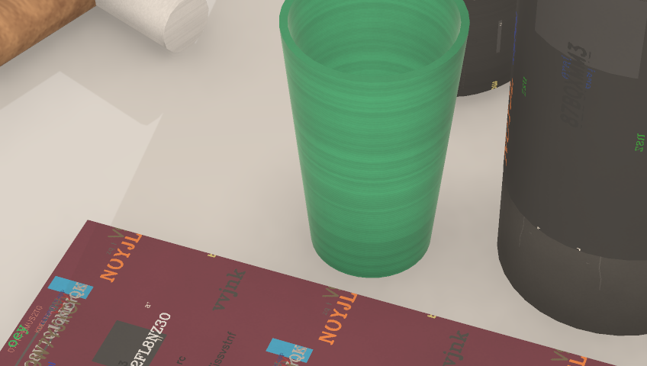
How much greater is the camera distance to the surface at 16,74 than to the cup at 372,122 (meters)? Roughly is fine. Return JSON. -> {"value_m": 0.15}
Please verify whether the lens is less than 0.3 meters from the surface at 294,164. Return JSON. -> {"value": false}
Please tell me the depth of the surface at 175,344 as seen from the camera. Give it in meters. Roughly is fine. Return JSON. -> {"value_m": 0.67}
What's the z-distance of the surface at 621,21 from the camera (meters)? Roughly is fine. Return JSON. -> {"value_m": 0.59}
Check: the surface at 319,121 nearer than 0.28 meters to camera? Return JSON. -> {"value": false}
